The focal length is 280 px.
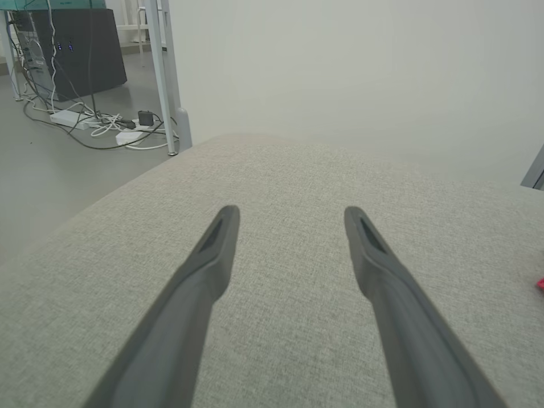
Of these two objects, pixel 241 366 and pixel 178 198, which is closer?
pixel 241 366

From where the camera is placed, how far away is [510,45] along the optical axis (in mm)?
491

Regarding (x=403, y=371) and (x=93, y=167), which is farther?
(x=93, y=167)

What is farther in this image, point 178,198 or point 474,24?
point 474,24

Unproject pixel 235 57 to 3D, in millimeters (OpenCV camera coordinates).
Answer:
(-102, -420, 795)

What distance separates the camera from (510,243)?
245 millimetres

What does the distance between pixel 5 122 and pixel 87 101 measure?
439 mm

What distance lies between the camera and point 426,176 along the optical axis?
0.37 meters

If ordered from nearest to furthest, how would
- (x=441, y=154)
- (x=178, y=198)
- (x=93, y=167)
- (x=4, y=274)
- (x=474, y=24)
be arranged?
(x=4, y=274) < (x=178, y=198) < (x=474, y=24) < (x=441, y=154) < (x=93, y=167)

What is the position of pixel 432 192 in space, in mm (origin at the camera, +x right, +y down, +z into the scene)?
(198, -14, 325)

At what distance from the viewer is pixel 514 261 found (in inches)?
8.87

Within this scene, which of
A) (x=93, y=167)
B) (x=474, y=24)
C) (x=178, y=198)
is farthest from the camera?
(x=93, y=167)

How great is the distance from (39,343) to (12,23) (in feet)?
7.88

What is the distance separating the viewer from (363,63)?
0.64m

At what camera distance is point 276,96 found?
2.619 ft

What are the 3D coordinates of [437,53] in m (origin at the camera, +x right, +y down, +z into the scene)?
(0.361, -0.329, 0.558)

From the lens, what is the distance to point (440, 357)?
54 millimetres

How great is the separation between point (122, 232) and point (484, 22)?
718 millimetres

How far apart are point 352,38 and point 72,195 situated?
3.918ft

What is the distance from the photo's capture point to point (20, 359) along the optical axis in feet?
0.60

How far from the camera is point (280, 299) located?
0.21m

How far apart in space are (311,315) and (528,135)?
0.69 meters

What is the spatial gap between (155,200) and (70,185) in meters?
1.18
